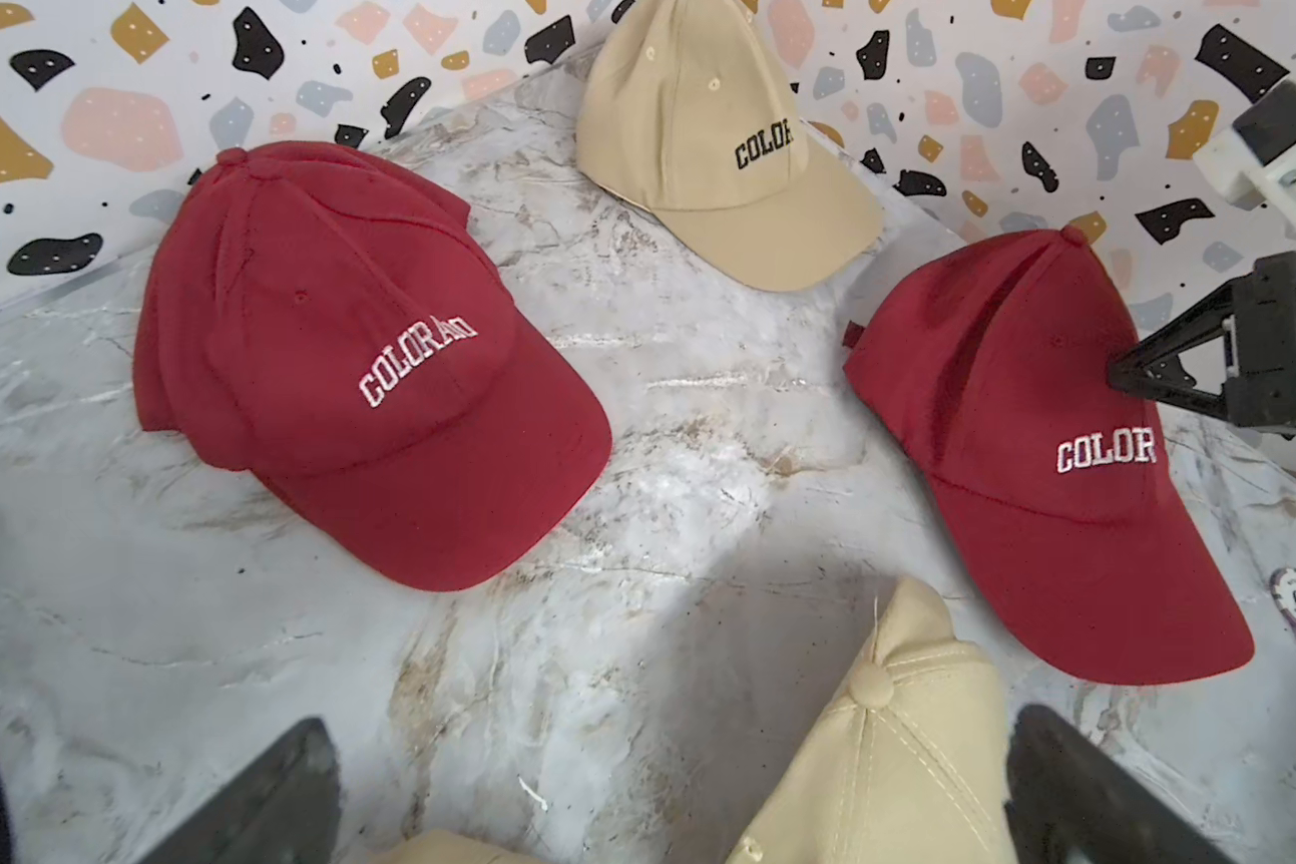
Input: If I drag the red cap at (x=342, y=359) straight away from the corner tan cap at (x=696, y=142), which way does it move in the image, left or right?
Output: left
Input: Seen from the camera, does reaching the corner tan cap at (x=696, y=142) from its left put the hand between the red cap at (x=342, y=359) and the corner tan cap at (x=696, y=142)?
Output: yes
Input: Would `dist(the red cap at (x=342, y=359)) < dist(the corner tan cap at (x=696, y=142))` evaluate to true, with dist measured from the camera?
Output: yes
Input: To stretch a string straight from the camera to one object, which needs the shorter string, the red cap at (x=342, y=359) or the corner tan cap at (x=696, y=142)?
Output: the red cap
